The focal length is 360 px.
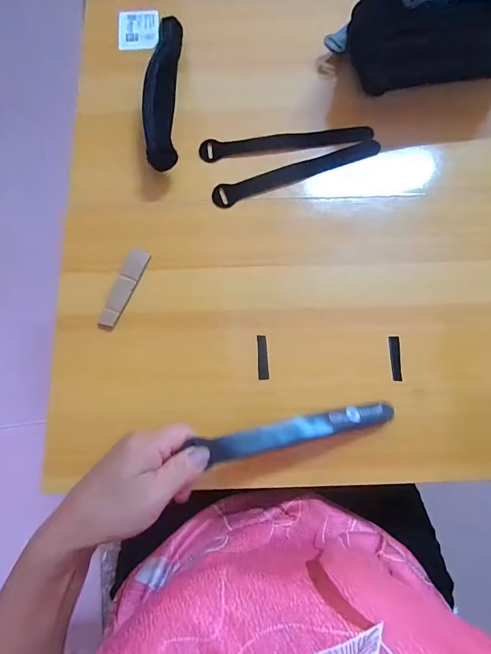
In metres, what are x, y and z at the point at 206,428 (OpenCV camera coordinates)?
(-0.046, 0.122, 0.430)

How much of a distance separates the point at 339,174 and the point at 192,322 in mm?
239

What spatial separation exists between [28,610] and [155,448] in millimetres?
123

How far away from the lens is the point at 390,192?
0.40 metres

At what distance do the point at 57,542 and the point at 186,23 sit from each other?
0.59m

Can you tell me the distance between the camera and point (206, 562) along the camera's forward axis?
9.35 inches

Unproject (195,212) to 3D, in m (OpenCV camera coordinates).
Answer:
(-0.056, -0.129, 0.400)

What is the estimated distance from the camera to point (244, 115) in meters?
0.42

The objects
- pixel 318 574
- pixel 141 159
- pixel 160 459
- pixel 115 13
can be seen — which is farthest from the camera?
pixel 115 13

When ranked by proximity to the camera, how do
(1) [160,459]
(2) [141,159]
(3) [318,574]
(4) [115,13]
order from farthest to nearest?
1. (4) [115,13]
2. (2) [141,159]
3. (1) [160,459]
4. (3) [318,574]

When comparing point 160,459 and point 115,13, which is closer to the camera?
point 160,459

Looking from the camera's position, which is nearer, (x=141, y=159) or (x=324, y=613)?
(x=324, y=613)

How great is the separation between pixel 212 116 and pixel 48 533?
1.417ft

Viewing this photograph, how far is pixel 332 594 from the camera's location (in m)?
0.20

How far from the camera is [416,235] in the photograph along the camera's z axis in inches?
16.02

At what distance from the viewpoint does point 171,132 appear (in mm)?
408

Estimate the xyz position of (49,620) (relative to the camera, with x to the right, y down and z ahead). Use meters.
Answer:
(-0.132, 0.198, 0.241)

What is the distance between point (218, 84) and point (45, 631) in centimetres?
54.6

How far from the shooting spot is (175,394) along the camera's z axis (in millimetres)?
420

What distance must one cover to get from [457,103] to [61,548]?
61.0 centimetres

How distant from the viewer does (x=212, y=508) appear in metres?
0.37

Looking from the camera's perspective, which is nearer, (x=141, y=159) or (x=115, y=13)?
(x=141, y=159)

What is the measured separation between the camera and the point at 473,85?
440 millimetres
